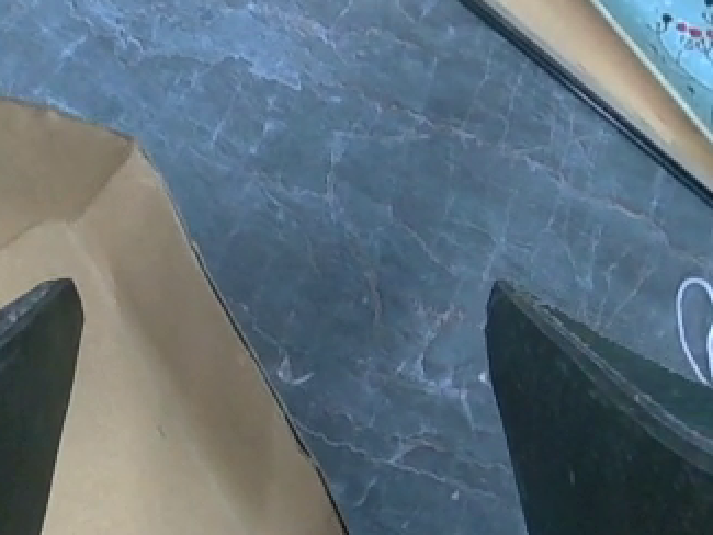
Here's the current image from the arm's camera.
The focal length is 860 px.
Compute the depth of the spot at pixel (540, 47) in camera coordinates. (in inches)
12.6
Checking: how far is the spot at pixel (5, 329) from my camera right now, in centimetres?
11.8
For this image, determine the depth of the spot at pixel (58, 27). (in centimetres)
30.3
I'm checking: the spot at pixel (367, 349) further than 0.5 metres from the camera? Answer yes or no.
no
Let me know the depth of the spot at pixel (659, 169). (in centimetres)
33.3
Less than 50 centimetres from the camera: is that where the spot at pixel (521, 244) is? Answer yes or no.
yes
